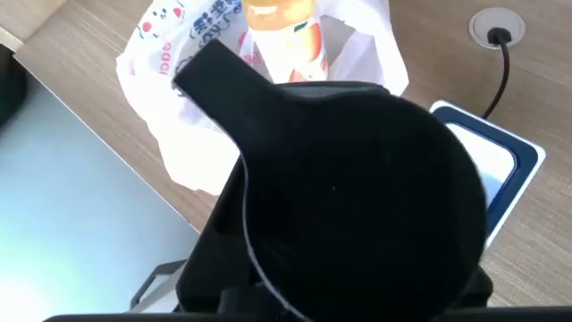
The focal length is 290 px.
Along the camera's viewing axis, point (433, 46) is 36.6 centimeters out.
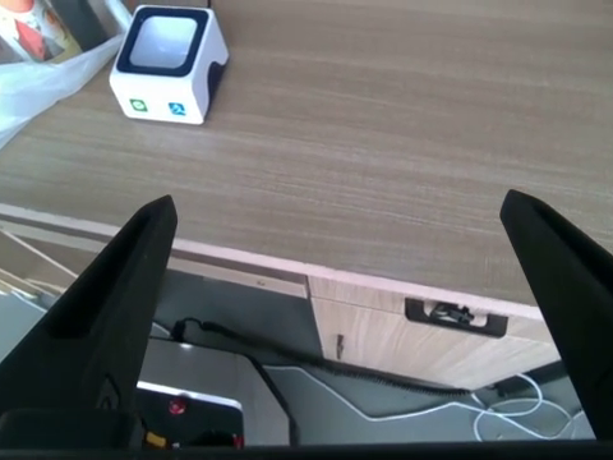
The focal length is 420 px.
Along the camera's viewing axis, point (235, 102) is 49.1 centimeters out.
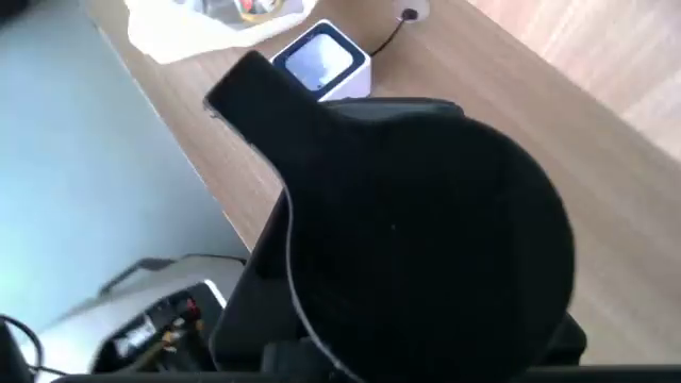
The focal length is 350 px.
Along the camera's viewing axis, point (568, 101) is 47.5 centimeters out.
